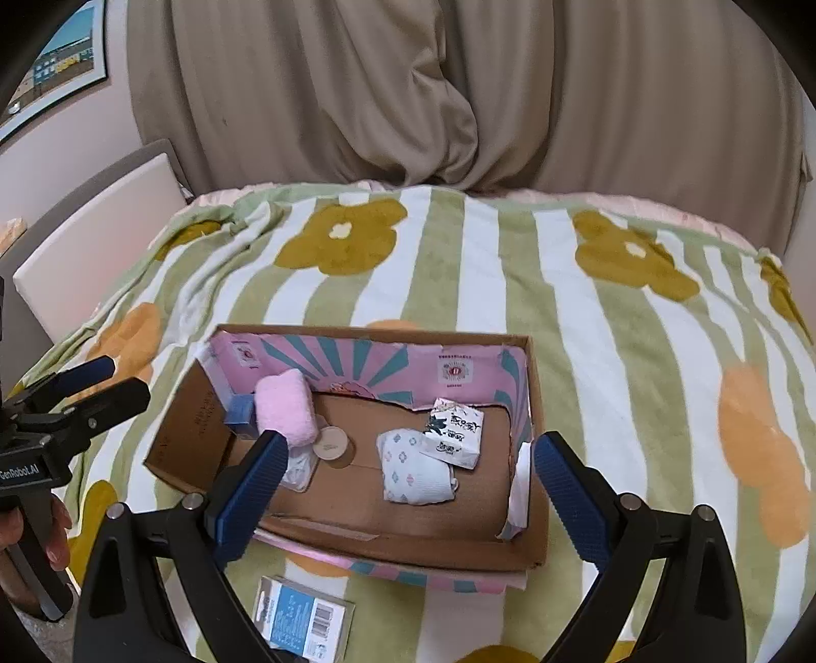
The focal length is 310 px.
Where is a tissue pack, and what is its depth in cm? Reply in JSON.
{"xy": [454, 431], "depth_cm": 24.5}
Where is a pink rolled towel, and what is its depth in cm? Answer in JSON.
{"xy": [286, 411], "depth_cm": 26.0}
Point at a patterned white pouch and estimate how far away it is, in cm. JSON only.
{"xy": [416, 467], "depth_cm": 23.6}
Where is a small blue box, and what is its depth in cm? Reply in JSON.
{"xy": [241, 411], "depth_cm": 29.3}
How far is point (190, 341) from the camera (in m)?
0.445
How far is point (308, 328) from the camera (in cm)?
27.2
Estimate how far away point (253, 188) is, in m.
0.763
